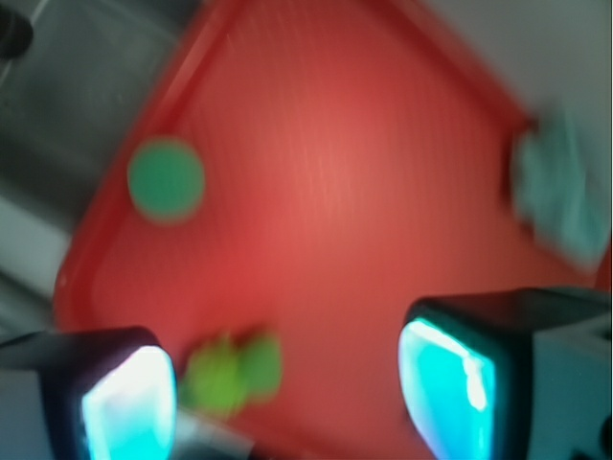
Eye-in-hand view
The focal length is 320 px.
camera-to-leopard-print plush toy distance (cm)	not in the image
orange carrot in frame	NO
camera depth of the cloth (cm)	22.6
